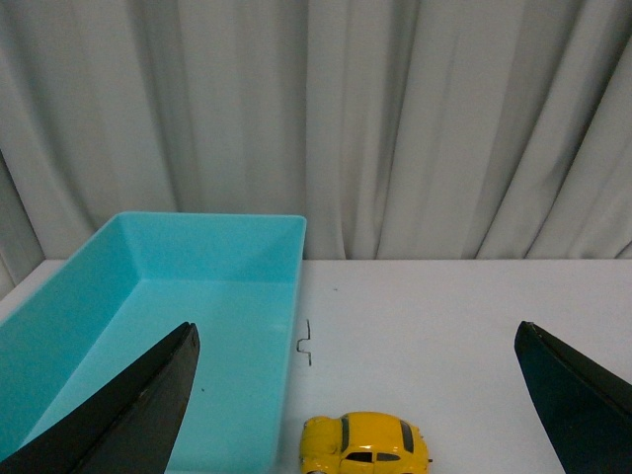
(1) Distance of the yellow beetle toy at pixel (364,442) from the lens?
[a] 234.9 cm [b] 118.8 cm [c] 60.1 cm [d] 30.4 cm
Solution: d
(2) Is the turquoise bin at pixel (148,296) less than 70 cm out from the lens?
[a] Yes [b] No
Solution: a
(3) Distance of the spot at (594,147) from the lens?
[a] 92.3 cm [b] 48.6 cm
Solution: b
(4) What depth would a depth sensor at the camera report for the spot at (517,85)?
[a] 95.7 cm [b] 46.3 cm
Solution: b
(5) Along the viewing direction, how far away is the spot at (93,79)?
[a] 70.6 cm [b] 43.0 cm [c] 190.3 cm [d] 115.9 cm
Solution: b
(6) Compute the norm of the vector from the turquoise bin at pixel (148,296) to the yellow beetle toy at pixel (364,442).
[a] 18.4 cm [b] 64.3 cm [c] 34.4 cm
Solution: c
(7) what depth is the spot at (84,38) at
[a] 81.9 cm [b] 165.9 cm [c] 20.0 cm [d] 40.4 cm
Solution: d
